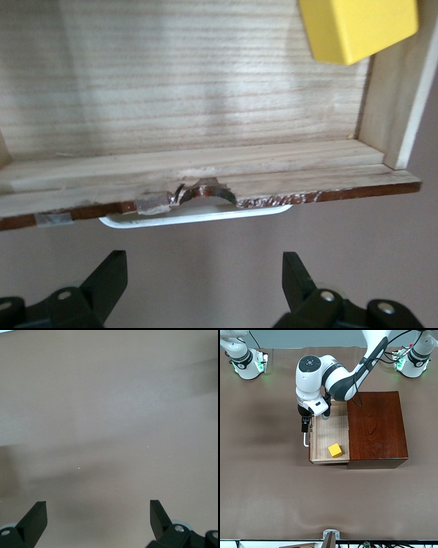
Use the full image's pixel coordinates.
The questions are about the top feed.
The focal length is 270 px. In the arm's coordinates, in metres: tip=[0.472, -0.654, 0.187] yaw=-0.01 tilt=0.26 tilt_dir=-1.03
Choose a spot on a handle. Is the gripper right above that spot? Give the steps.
Handle: at (198, 216)
Spot straight below the gripper: (198, 219)
Offset right in the image ~ 0.000 m
Offset up in the image ~ 0.002 m
Image right, in the arm's axes = (cos(yaw), sin(yaw)) = (cos(-0.01), sin(-0.01)) = (1.000, -0.010)
Image up, in the arm's axes = (-sin(yaw), cos(yaw)) = (0.010, 1.000)
Move = offset right * image right + offset up * image up = 0.000 * (1.000, -0.010) + 0.002 * (0.010, 1.000) = (0.000, 0.002) m
New position = tip + move = (0.472, -0.654) + (0.000, 0.002) = (0.472, -0.652) m
Distance to move = sqrt(0.000**2 + 0.002**2) = 0.002 m
Lined up (within 0.02 m)? 0.002 < 0.02, so yes
